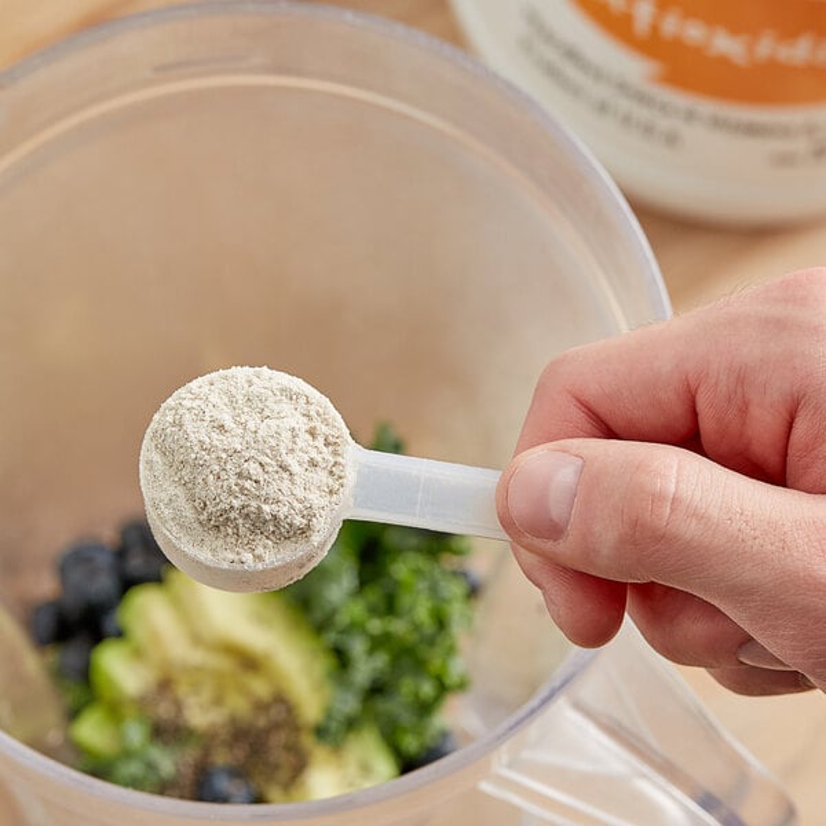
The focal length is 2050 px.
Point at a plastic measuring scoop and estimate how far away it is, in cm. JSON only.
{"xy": [353, 500], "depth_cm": 42.5}
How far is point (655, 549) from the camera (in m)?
0.41
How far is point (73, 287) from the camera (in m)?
0.55
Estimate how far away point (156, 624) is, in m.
0.57
